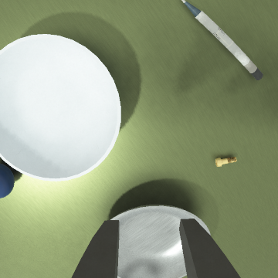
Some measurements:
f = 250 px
L/R of the pen w.r.t. gripper = Right.
in-plane offset from the tool axis to the bowl near [49, 107] = 9.1 cm left; 3.6 cm up.
forward distance from the gripper tips along the gripper's pointing direction to the pen = 11.5 cm.
end effector tip to the bolt distance = 14.7 cm.
hand-cam up/down offset from the gripper axis to the pen = 10.3 cm up.
